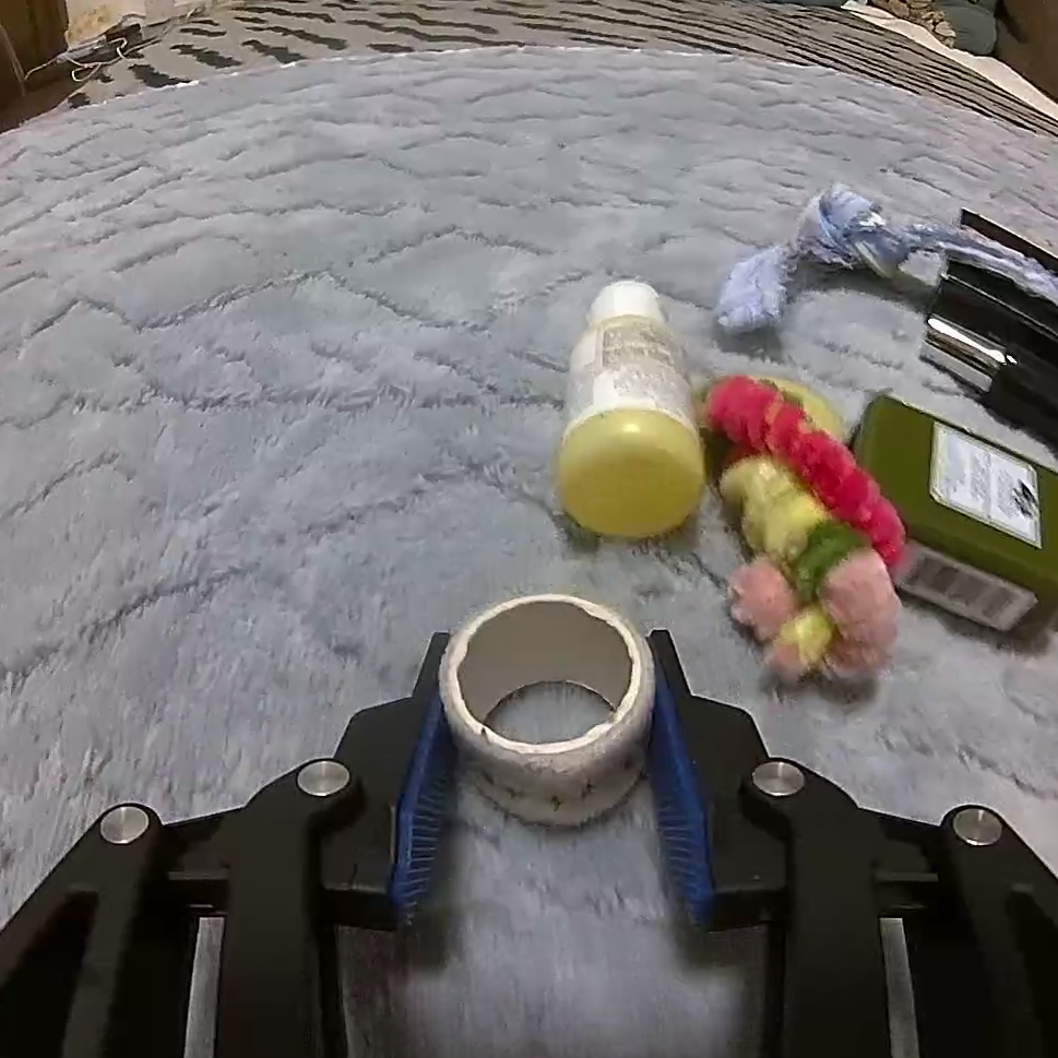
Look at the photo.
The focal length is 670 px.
[request] From the camera's view, would pushing the yellow-capped white bottle at <630, 426> on its left side make it slide toward the olive-green bottle at <990, 524>?
[reply] yes
[request] To widen the gap between the olive-green bottle at <990, 524> and the yellow-capped white bottle at <630, 426> by moving only the olive-green bottle at <990, 524>, should it be shoved right or left in the image?
[reply] right
